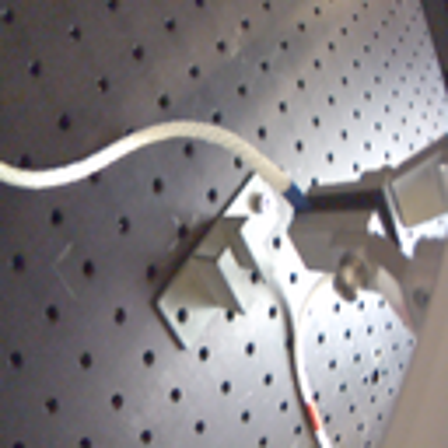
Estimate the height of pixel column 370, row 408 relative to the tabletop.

0 mm

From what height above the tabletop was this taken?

178 mm

